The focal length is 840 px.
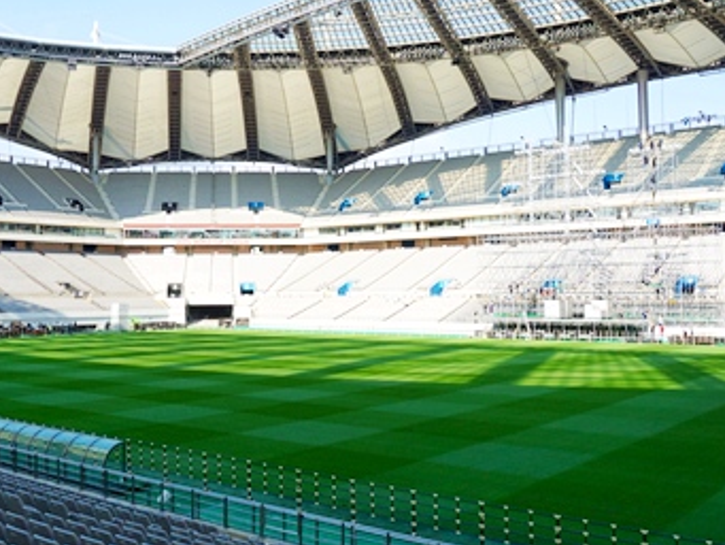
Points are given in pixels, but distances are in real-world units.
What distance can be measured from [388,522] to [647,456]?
8.21m

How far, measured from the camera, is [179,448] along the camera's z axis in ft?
67.9

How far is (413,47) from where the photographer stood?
63227mm

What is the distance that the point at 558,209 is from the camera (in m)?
70.3

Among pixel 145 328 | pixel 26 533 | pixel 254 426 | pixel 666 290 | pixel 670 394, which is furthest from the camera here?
pixel 145 328

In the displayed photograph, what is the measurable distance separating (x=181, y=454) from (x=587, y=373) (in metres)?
23.0

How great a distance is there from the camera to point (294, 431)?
2335cm

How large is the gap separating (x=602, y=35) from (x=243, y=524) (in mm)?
53093

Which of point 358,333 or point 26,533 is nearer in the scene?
point 26,533

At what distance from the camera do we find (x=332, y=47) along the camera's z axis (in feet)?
207

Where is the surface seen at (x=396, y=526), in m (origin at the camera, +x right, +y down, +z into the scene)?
(0.59, 4.56, 15.15)

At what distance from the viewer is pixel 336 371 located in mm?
38579

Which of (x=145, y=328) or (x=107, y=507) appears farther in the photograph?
(x=145, y=328)

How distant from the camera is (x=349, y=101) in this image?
77030 millimetres

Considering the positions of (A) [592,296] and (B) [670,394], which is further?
(A) [592,296]

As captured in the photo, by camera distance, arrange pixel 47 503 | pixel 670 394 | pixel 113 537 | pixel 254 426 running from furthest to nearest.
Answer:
pixel 670 394
pixel 254 426
pixel 47 503
pixel 113 537

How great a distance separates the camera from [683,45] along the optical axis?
205 ft

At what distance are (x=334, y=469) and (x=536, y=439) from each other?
632 cm

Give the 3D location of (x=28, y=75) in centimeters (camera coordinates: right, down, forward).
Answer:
(-2810, -1658, 6828)

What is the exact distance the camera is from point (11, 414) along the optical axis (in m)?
25.5

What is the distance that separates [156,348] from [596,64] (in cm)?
4030

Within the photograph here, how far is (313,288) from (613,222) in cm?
2723

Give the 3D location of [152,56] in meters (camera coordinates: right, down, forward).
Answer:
(-15.74, -16.13, 61.48)
